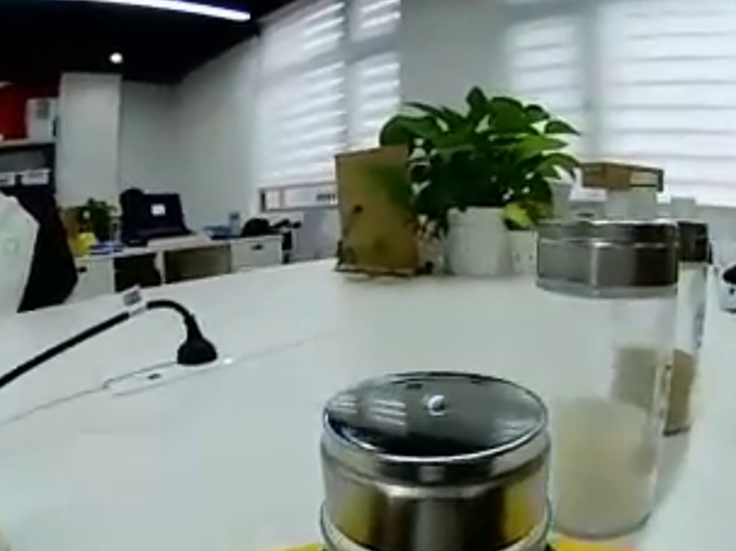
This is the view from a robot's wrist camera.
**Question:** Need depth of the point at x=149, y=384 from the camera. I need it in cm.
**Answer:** 37.6 centimetres

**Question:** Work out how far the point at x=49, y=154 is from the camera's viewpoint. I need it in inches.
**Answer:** 161.3 inches

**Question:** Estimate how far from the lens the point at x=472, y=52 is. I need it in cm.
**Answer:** 266.6 centimetres

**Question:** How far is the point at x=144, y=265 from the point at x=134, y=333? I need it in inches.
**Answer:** 125.8 inches

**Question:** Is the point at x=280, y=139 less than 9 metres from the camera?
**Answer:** yes

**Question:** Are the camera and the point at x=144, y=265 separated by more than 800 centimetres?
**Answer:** no

